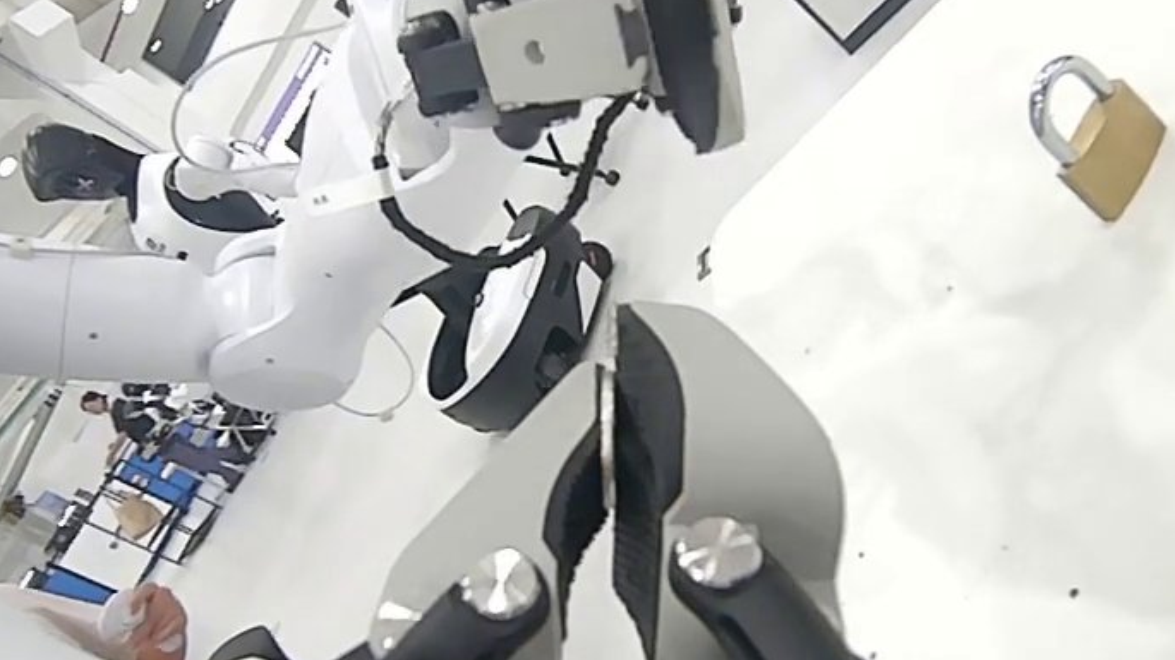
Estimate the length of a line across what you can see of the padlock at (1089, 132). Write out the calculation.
True span: about 4.0 cm
Opposite edges: (1058, 166), (1131, 89)
Span in the image = sqrt((1131 - 1058)^2 + (166 - 89)^2) = 106 px
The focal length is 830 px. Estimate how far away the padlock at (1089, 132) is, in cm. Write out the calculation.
Depth = focal length * true span / span in the image = 830 * 4.0 / 106 = 31.3 cm
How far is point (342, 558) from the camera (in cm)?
306.2
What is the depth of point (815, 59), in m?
2.278
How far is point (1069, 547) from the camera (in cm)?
27.1
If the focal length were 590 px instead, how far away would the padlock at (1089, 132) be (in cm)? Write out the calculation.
Depth = focal length * true span / span in the image = 590 * 4.0 / 106 = 22.3 cm
